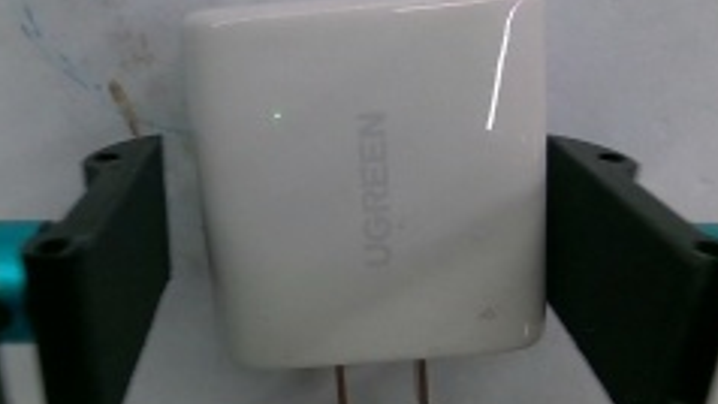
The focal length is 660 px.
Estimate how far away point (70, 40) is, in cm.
10.3
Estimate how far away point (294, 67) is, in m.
0.085
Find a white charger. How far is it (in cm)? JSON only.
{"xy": [366, 97], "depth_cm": 8.6}
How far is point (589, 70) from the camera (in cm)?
10.2
